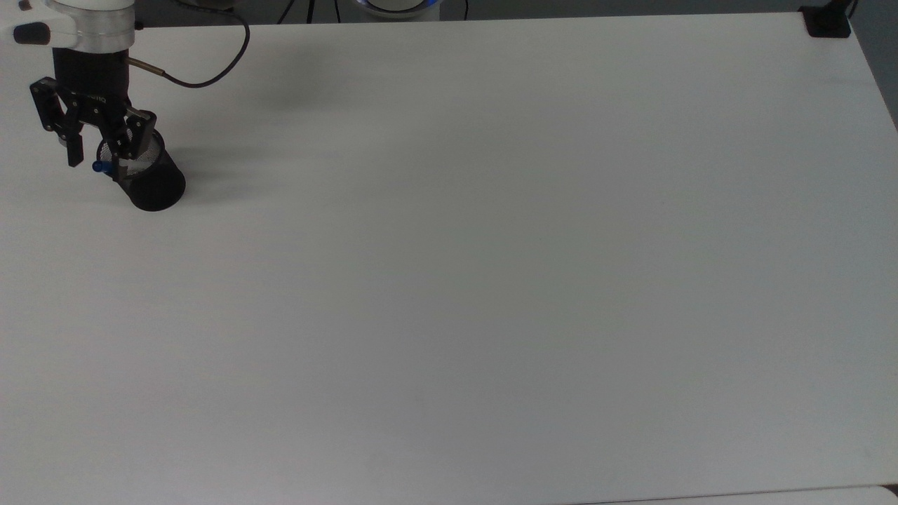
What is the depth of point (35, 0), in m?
0.63
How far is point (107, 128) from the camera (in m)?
0.73
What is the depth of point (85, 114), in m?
0.73
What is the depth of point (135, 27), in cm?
69.8
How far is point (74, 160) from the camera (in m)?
0.78
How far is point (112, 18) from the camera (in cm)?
64.2
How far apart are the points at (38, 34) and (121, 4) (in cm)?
8.4
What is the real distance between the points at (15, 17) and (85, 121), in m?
0.15
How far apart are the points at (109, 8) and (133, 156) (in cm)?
17.9
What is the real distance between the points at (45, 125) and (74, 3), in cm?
19.5
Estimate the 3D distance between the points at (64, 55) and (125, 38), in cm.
6.3
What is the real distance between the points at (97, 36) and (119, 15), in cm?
3.2
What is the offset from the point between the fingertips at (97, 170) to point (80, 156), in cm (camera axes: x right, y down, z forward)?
-2.2, -1.8, -0.1
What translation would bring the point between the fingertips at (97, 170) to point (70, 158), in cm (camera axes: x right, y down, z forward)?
-2.4, -1.2, -1.7
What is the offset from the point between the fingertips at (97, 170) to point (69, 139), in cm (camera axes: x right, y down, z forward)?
-1.9, -3.3, -2.9
